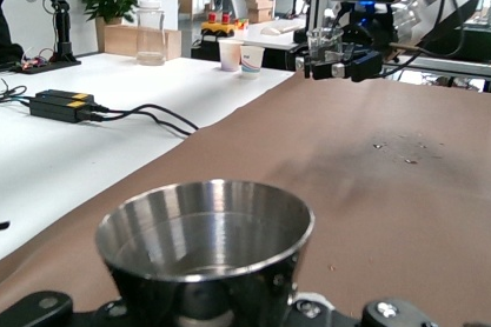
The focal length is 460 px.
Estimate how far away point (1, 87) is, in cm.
103.6
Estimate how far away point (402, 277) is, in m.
0.439
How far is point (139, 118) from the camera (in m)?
0.886
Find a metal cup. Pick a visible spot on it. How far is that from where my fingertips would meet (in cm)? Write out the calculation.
Where the fingertips would meet: pixel (235, 290), depth ~ 16.4 cm
Metal cup: pixel (201, 254), depth ~ 12.5 cm
Ahead = object depth - fingertip depth = 12.5 - 16.4 = -3.9 cm
Right of the fingertips ~ -0.7 cm
Down from the fingertips ~ -2.5 cm
Total distance = sqrt(ahead**2 + right**2 + down**2) = sqrt((-3.9)**2 + (-0.7)**2 + (-2.5)**2) = 4.7 cm
